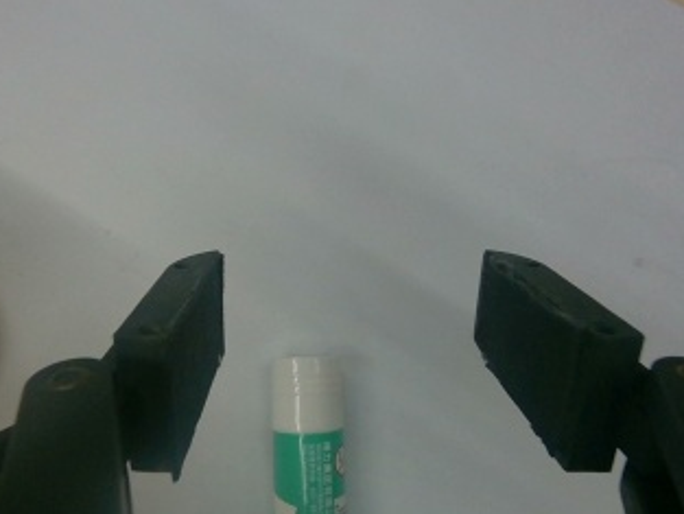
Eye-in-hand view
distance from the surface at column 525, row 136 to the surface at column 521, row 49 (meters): 0.04
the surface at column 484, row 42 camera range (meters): 0.22
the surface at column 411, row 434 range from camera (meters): 0.18
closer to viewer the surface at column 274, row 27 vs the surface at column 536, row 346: surface at column 536, row 346
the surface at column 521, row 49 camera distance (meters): 0.22
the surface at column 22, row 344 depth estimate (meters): 0.18
